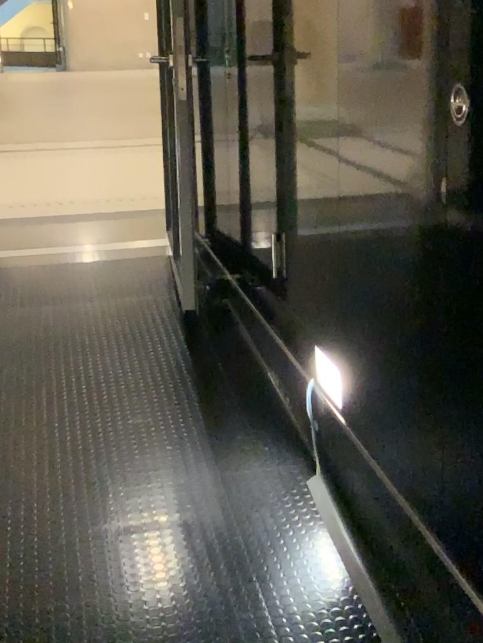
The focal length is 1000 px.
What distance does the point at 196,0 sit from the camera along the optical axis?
4405 millimetres

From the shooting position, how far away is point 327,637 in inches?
92.8

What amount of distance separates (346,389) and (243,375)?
0.94 metres

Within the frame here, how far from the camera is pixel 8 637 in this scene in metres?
2.39

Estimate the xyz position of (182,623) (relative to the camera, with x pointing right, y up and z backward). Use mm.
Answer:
(-137, -702, -2424)

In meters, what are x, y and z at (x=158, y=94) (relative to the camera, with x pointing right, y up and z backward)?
(-0.38, 1.05, -4.56)

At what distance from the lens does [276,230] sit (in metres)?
4.19

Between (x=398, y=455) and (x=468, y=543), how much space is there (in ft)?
1.33

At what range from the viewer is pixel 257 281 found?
4236 mm

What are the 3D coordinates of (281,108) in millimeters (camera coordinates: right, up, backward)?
(159, 866, -4002)

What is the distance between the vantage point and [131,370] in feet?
12.6

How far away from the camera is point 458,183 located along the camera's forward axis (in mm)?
1891

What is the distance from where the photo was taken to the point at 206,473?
3077 millimetres

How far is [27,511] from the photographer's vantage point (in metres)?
2.88
